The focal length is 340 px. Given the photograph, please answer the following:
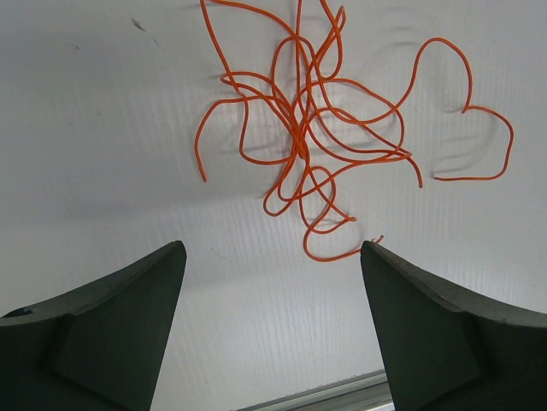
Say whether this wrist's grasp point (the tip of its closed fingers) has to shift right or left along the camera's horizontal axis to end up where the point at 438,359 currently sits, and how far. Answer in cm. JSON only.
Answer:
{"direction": "right", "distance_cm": 4.1}

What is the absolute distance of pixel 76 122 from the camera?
18.0cm

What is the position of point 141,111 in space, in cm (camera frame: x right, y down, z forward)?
(-7.4, -5.5, 18.5)

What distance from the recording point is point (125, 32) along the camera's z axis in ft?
0.566

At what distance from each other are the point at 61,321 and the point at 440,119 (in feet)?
0.790

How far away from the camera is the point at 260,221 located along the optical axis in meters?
0.220

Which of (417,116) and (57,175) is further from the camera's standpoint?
(417,116)

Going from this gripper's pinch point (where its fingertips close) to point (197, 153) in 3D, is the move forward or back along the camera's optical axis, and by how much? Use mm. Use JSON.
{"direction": "forward", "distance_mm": 48}

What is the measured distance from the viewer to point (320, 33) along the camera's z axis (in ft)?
0.639

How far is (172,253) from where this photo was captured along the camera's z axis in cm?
13.2

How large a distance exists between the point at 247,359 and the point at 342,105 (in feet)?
0.629

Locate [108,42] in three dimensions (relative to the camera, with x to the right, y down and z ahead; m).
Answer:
(-0.086, -0.087, 0.172)

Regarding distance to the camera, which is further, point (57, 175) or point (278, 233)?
point (278, 233)

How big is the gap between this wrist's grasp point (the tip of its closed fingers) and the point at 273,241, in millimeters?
77

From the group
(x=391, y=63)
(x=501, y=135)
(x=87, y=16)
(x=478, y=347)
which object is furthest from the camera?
(x=501, y=135)

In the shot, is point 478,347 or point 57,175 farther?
point 57,175

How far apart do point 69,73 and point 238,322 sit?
7.21 inches

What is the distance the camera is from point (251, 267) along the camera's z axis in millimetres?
229

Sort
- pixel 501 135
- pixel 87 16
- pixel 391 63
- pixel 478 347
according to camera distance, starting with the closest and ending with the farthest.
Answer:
1. pixel 478 347
2. pixel 87 16
3. pixel 391 63
4. pixel 501 135

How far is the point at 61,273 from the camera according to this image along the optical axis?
201 mm

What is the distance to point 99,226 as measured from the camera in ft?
0.649

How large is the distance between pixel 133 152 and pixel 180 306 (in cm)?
10.4

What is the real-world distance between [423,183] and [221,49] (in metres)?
0.163

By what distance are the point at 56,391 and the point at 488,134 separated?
0.280 meters

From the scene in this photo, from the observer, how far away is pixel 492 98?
23.3cm

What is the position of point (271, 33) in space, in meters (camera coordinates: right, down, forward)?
(-0.002, -0.100, 0.189)

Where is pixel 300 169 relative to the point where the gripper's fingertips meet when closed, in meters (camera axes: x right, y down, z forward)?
(0.018, -0.044, 0.066)
